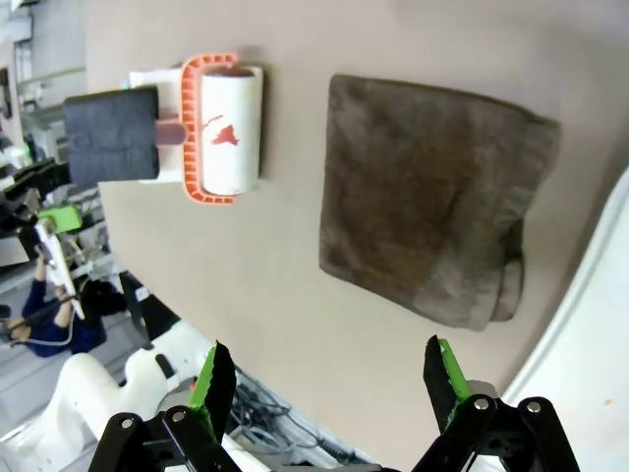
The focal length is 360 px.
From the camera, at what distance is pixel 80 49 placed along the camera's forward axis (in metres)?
2.279

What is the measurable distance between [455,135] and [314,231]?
0.531 feet

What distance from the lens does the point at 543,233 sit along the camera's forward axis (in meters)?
0.203

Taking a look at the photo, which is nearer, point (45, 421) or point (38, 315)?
point (45, 421)

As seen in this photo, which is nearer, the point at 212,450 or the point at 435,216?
the point at 212,450

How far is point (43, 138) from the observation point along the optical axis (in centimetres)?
140.3

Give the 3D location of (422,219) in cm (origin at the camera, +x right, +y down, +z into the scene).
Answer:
(7.6, -1.7, 24.7)

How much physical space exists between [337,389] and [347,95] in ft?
1.061

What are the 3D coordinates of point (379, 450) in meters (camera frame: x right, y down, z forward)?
(0.084, 0.267, 0.407)

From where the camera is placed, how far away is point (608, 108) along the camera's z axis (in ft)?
0.484

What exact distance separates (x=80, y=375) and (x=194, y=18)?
68.5 cm

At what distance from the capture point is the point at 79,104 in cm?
24.4

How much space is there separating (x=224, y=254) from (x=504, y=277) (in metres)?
0.323

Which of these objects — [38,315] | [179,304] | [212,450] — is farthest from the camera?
[38,315]

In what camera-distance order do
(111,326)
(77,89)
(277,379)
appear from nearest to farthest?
(277,379) → (77,89) → (111,326)

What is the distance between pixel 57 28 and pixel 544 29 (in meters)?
4.239

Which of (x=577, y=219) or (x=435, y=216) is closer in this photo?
(x=577, y=219)

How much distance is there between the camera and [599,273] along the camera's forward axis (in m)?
0.182

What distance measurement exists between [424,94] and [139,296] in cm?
207.1

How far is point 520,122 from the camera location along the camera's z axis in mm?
170

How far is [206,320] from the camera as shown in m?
0.544

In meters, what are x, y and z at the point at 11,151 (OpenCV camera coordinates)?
(-1.925, -0.582, 1.637)

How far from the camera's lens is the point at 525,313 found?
0.230 meters
